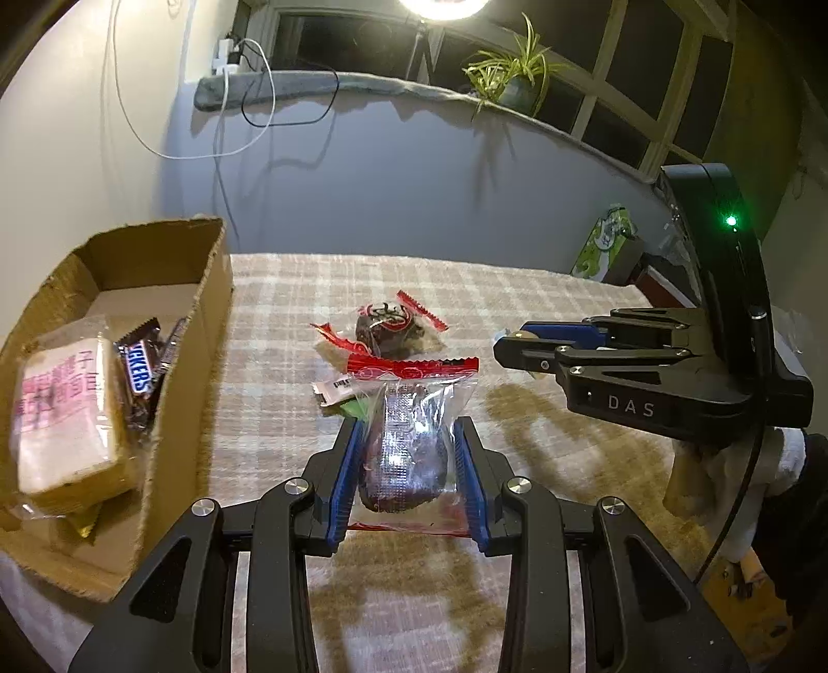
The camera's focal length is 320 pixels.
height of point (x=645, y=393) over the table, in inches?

4.5 inches

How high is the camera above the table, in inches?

6.7 inches

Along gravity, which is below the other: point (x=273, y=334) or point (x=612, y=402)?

point (x=273, y=334)

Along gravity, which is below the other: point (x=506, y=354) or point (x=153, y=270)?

point (x=153, y=270)

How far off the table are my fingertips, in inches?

2.2 inches

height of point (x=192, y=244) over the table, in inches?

1.7 inches

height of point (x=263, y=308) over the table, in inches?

0.0 inches

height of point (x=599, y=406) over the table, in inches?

3.8 inches

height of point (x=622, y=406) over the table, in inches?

4.1 inches

